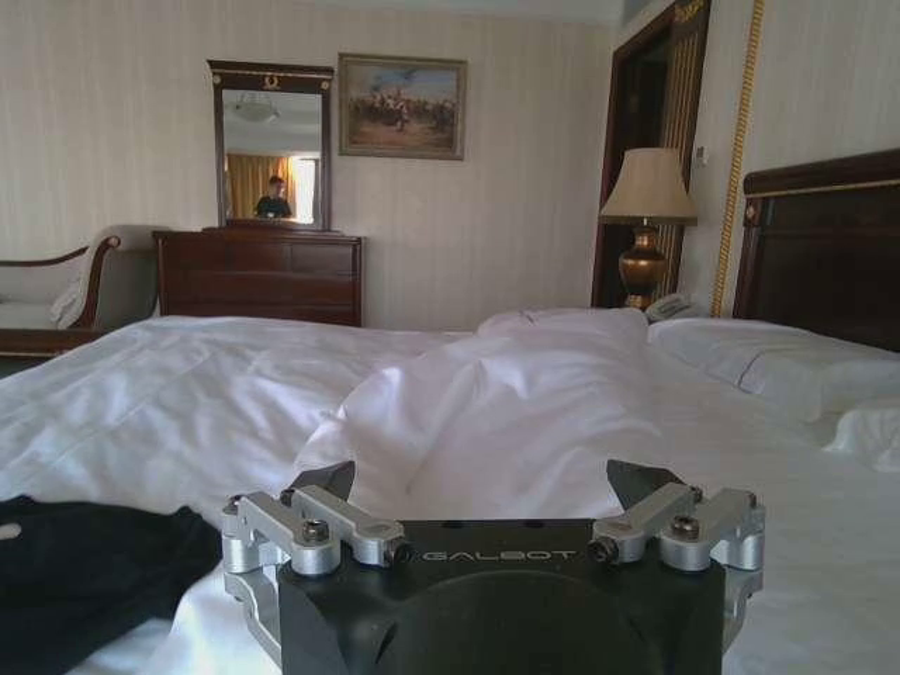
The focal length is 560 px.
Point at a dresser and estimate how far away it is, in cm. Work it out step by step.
Position in the image: (276, 273)
Endpoints: (159, 266), (361, 278)
Size in pixels = sqrt((361 - 159)**2 + (278 - 266)**2) = 202 px
Real size ~ 113.4 cm
Distance = focal length * real size / size in pixels = 560 * 113.4 / 202 = 314.4 cm
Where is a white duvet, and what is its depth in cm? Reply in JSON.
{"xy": [498, 422], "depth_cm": 60.4}
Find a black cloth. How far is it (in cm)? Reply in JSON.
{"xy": [89, 570], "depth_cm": 45.5}
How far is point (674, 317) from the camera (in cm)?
219.6
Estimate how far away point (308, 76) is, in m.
3.343
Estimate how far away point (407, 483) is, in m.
0.484
